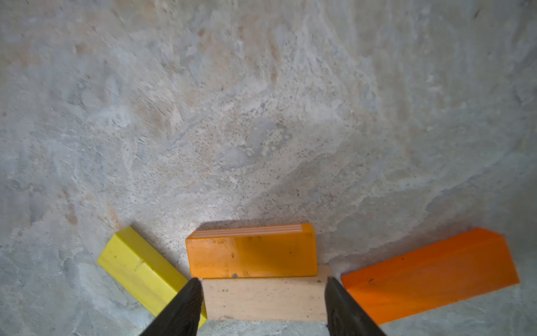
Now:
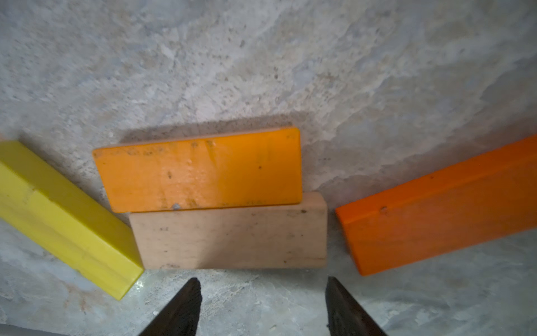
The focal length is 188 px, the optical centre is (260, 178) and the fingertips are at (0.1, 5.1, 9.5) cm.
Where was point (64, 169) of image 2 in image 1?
[156, 245]
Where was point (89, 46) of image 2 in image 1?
[187, 175]
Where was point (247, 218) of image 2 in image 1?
[281, 285]
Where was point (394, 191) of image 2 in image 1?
[378, 267]
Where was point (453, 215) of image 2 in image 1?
[417, 287]
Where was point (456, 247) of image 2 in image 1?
[424, 308]
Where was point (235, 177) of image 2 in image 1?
[275, 259]
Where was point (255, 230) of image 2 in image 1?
[286, 293]
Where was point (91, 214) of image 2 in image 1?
[175, 278]
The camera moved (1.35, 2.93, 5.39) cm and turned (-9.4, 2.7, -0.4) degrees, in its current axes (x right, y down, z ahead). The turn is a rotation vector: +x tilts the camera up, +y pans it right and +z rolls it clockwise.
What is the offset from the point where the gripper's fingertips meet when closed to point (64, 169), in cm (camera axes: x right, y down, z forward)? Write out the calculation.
In image 1: (156, 245)
Lens distortion: small
Without the rotation = (156, 245) rotated by (9.4, -2.7, 0.4) degrees = (149, 212)
Disparity in x = 149 − 64 = 85 px
Pixels from centre = 149 − 260 = -111 px
Depth = (focal length × move right − pixels from centre × move ahead) ÷ disparity = (188 × 1.35 − (-111) × 5.39) ÷ 85 = (253.8 − (-598.29)) ÷ 85 = 852.09 ÷ 85 = 10.0 cm
Right of the camera = (x − centre x) × depth ÷ focal length = (64 − 260) × 10.0 ÷ 188 = -10.4 cm
Down from the camera = (y − centre y) × depth ÷ focal length = (169 − 178) × 10.0 ÷ 188 = -0.5 cm
From the fingertips = (right, down, depth) − fingertips = (-10.4, -0.5, 10.0) − (0.1, 5.1, 9.5) = (-10.5, -5.6, 0.5) cm
Would closing now pinch that exact spot? no
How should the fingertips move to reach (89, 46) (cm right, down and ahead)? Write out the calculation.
In image 1: (187, 175)
Lens distortion: small
Without the rotation = (187, 175) rotated by (9.4, -2.7, 0.4) degrees = (175, 143)
Disparity in y = 143 − 46 = 97 px
Pixels from centre = 143 − 178 = -35 px
Depth = (focal length × move down − pixels from centre × move ahead) ÷ disparity = (188 × 2.93 − (-35) × 5.39) ÷ 97 = (550.84 − (-188.65)) ÷ 97 = 739.49 ÷ 97 = 7.6 cm
Right of the camera ≈ -6.9 cm
Down from the camera ≈ -5.0 cm
From the fingertips = (right, down, depth) − fingertips = (-6.9, -5.0, 7.6) − (0.1, 5.1, 9.5) = (-7.0, -10.1, -1.9) cm
Would closing now pinch that exact spot? no
